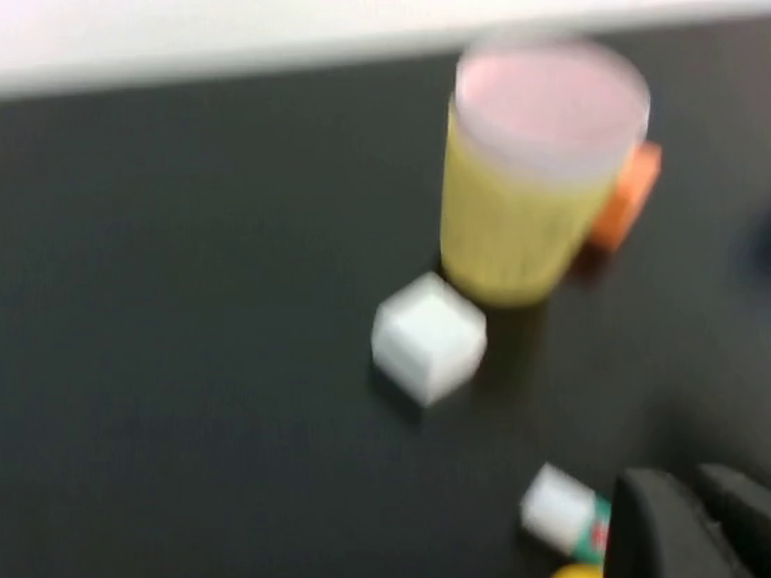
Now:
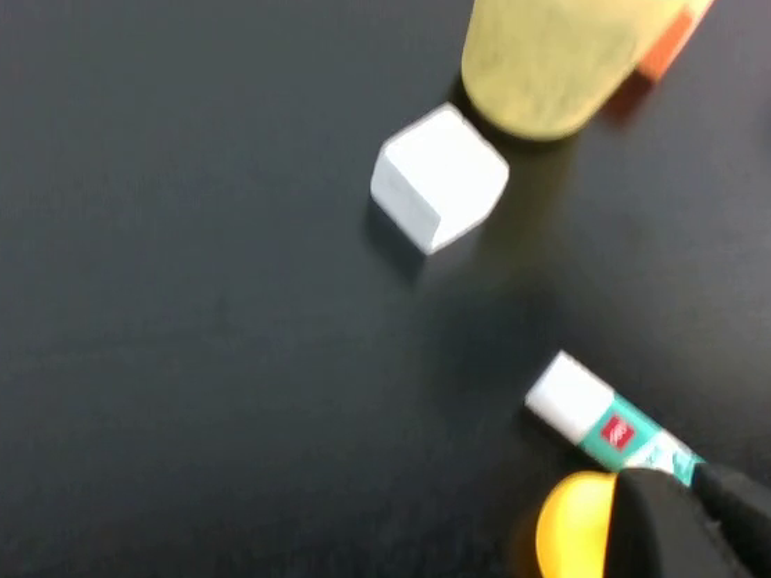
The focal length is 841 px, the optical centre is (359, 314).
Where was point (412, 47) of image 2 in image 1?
[400, 231]
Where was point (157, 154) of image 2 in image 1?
[191, 335]
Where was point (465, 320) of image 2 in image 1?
[462, 457]
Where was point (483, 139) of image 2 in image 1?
[463, 300]
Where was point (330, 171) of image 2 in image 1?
[338, 337]
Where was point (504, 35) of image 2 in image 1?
[471, 218]
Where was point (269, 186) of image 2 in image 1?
[286, 354]
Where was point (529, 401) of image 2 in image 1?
[523, 524]
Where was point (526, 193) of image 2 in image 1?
[506, 344]
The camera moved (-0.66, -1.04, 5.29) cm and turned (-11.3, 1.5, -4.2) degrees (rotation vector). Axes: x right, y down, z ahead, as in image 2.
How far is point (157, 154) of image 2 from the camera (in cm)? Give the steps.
Same point in image 1: (191, 335)
Lens distortion: small
Corrected for the turn = (191, 335) rotated by (11.3, -1.5, 4.2) degrees = (170, 154)
Shift in x = 170 - 157 = 13 px
Pixels from centre = 170 - 359 = -189 px
Depth = (focal length * move right - pixels from centre * move ahead) / shift = (841 * (-0.66) - (-189) * 5.29) / 13 = (-555.06 - (-999.81)) / 13 = 444.75 / 13 = 34.2 cm
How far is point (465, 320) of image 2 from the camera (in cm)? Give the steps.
Same point in image 1: (462, 457)
Lens distortion: small
Corrected for the turn = (462, 457) rotated by (11.3, -1.5, 4.2) degrees = (434, 296)
Shift in x = 434 - 465 = -31 px
Pixels from centre = 434 - 359 = 75 px
Depth = (focal length * move right - pixels from centre * move ahead) / shift = (841 * (-0.66) - 75 * 5.29) / (-31) = (-555.06 - 396.75) / (-31) = -951.81 / (-31) = 30.7 cm
